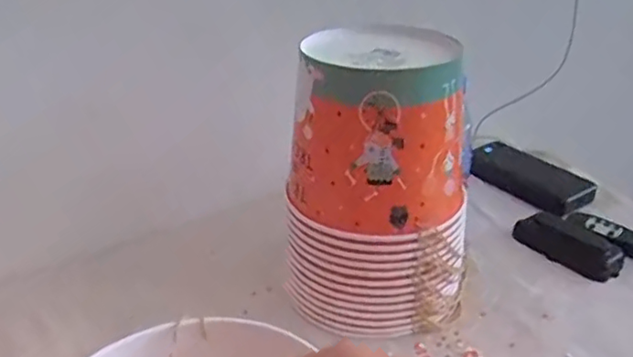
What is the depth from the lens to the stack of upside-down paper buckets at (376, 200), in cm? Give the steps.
Edge pixels: (376, 25), (376, 337)
Physical span across the view ≈ 27.2 cm
Span in the image = 337 − 25 = 312 px
Focal length ≈ 620 px
Depth = focal length × physical span / span in the image = 620 × 27.2 / 312 = 54.1 cm
